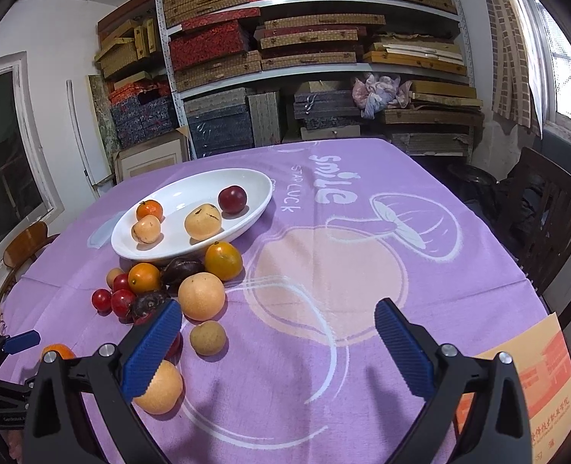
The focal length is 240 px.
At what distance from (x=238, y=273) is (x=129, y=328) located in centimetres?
13.0

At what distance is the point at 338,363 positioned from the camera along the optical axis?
14.5 cm

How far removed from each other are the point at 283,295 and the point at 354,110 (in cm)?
128.5

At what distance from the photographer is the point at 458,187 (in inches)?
41.69

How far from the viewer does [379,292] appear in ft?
0.633

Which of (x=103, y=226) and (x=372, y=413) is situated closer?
(x=372, y=413)

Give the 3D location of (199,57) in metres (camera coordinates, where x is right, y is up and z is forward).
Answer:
(-0.454, 0.957, 0.953)

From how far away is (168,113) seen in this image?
4.166ft

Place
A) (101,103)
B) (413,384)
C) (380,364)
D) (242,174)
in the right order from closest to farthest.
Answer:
(413,384), (380,364), (242,174), (101,103)

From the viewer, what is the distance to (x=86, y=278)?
0.258m

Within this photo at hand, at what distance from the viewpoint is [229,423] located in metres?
0.113

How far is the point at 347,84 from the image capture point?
1.199 m

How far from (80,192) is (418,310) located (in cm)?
174.4

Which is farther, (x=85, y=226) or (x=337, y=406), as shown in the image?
(x=85, y=226)

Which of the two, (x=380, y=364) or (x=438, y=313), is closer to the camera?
(x=380, y=364)

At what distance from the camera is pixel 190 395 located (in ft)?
0.427

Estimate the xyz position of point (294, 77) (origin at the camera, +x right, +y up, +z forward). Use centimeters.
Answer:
(6.0, 93.7, 120.1)

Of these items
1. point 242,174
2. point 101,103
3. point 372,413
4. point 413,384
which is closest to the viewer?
point 413,384

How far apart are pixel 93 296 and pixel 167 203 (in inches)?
9.21

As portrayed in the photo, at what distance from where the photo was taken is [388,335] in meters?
0.094

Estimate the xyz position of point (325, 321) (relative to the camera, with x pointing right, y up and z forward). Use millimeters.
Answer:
(33, -71, 177)

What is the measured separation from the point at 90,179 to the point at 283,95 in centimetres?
140.4

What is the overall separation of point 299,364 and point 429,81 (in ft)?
4.947
